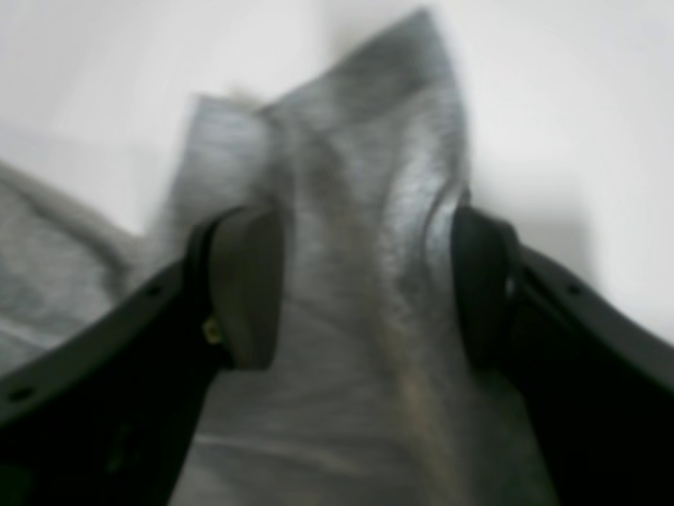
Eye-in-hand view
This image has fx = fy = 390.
1. What's the depth to the point at [182, 87]?
17.2 centimeters
2. What's the depth to the point at [401, 112]?
11.5 centimeters
3. What's the depth to the point at [104, 113]?
18.9 centimeters
